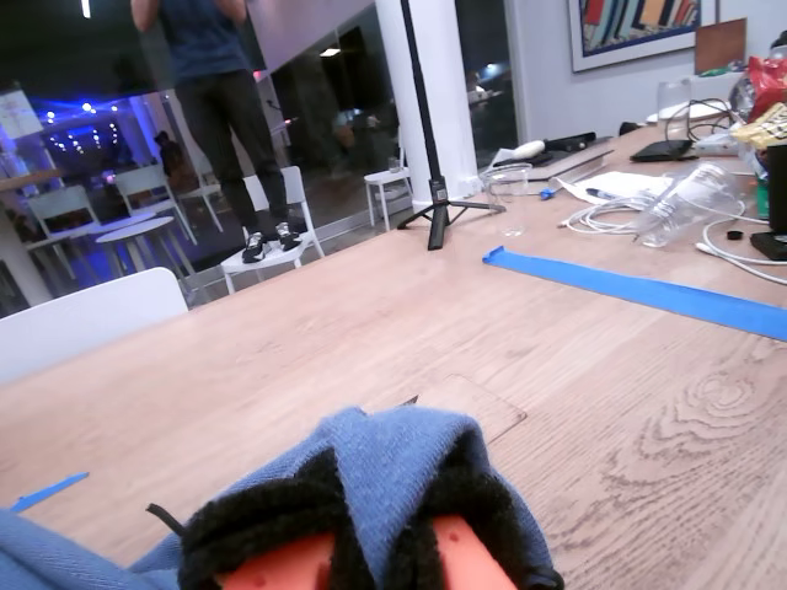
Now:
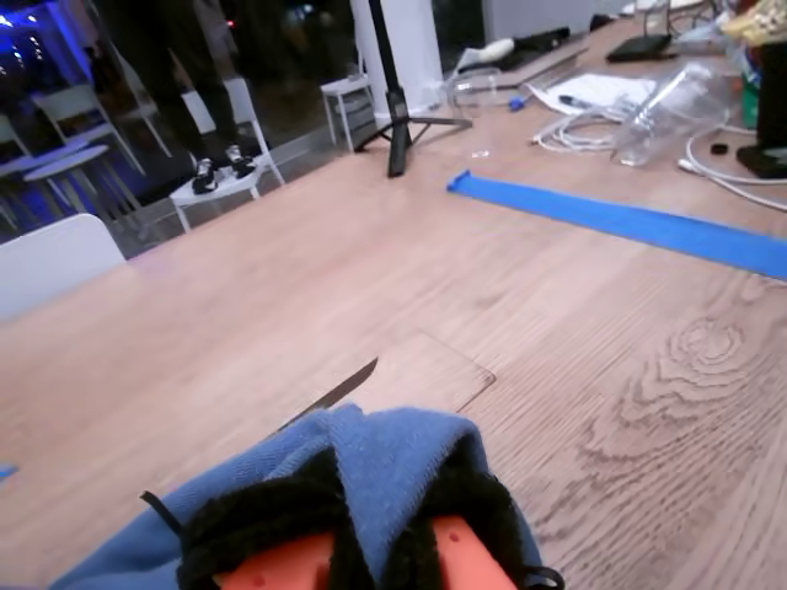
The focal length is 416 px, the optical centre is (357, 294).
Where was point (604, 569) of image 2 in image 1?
[624, 572]
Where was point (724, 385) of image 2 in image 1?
[736, 426]
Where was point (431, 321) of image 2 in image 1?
[466, 367]
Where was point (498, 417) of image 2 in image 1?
[529, 447]
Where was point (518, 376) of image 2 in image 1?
[547, 414]
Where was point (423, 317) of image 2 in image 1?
[460, 363]
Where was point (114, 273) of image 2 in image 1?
[176, 320]
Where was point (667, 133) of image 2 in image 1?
[685, 221]
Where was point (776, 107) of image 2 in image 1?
[784, 198]
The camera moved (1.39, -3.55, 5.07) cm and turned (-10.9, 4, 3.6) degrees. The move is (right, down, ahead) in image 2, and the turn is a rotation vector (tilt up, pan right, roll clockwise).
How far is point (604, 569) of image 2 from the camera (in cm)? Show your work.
In image 1: (624, 572)
Lens distortion: small
With the camera's turn undone = (624, 572) rotated by (10.9, -4, -3.6) degrees = (575, 448)
Shift in y = 448 - 569 = -121 px
Pixels from centre = 448 - 294 = 154 px
Depth = (focal length * move down - pixels from centre * move ahead) / shift = (416 * (-3.55) - 154 * 5.07) / (-121) = (-1476.8 - 780.78) / (-121) = -2257.58 / (-121) = 18.7 cm
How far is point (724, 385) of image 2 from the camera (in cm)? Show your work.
In image 1: (736, 426)
Lens distortion: small
With the camera's turn undone = (736, 426) rotated by (10.9, -4, -3.6) degrees = (679, 317)
Shift in y = 317 - 385 = -68 px
Pixels from centre = 317 - 294 = 23 px
Depth = (focal length * move down - pixels from centre * move ahead) / shift = (416 * (-3.55) - 23 * 5.07) / (-68) = (-1476.8 - 116.61) / (-68) = -1593.41 / (-68) = 23.4 cm
